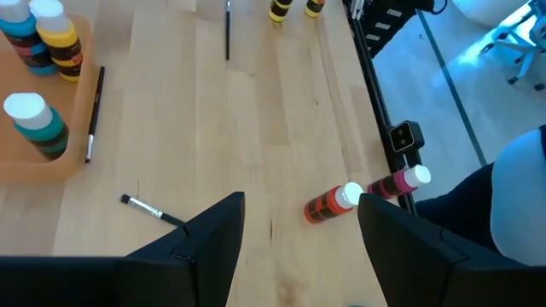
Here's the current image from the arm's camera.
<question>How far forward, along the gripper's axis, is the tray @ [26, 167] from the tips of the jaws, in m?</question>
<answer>0.127</answer>
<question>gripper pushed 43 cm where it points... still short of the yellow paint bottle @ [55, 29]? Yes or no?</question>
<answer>no</answer>
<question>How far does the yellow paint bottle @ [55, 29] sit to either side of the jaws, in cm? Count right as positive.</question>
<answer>-23.6</answer>
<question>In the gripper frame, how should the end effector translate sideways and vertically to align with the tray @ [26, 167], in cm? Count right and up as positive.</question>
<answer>(-23.2, -3.7)</answer>
